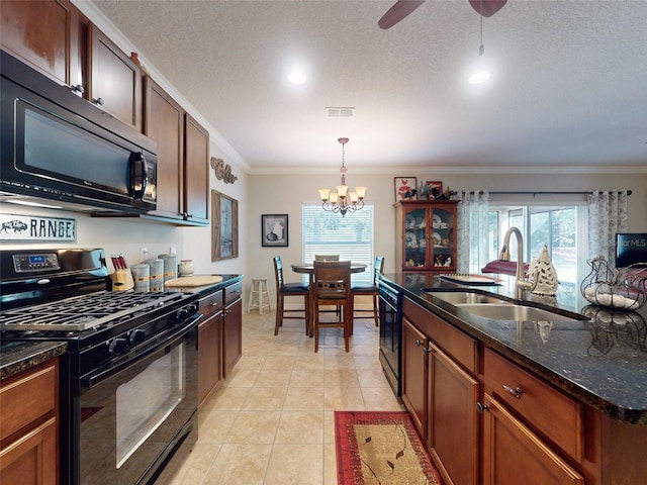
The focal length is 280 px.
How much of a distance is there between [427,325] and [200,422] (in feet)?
5.29

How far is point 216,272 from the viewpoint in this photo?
3.49 metres

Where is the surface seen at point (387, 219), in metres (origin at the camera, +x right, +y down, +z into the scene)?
(1.12, -0.40, 4.84)

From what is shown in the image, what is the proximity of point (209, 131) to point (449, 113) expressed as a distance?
261cm

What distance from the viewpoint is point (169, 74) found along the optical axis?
214cm

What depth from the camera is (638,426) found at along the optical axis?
565 mm

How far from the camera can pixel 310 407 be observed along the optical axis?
6.64ft

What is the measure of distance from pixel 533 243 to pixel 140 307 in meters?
6.02

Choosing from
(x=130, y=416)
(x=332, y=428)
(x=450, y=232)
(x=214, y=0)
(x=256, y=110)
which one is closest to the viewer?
(x=130, y=416)

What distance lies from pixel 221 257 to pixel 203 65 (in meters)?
2.25

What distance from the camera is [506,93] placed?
2406 mm

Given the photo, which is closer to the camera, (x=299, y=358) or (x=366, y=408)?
(x=366, y=408)

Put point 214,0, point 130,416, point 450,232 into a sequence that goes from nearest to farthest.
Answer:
point 130,416 → point 214,0 → point 450,232

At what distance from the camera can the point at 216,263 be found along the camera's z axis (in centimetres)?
351

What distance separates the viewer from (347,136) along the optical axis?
338 cm

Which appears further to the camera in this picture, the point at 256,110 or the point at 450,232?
the point at 450,232

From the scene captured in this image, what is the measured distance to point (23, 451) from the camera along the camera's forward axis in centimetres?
75

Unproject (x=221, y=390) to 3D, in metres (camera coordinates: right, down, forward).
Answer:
(-0.83, 1.20, 2.25)

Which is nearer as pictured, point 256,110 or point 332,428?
point 332,428

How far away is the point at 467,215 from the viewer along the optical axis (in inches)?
182

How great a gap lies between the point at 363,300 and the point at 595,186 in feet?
14.4

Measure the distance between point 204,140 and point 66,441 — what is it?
88.5 inches

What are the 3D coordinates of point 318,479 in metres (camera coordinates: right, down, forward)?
(-0.02, 1.21, 1.42)
